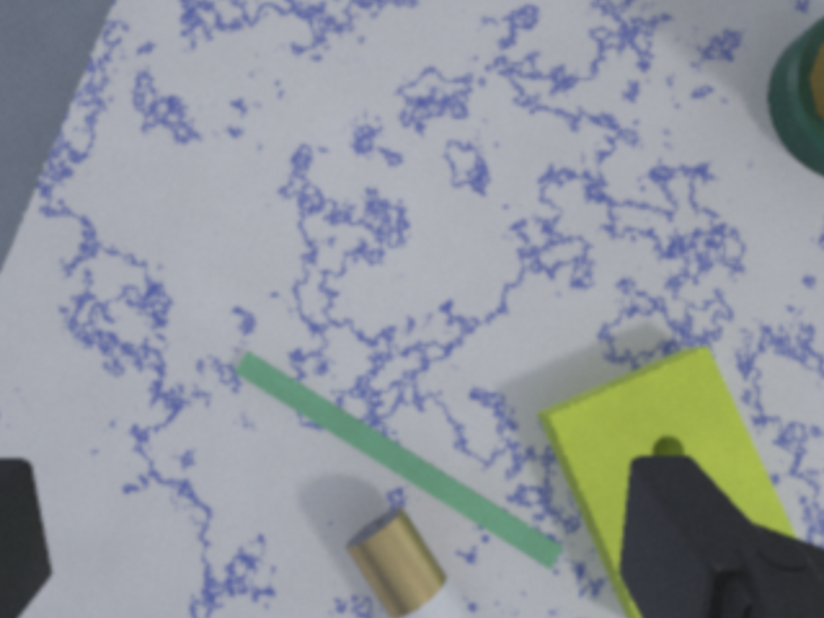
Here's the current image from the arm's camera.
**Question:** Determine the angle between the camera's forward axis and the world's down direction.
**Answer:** 6 deg.

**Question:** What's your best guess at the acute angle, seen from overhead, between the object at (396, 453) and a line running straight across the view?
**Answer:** 31 deg.

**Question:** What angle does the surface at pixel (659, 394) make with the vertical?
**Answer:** 90 deg.

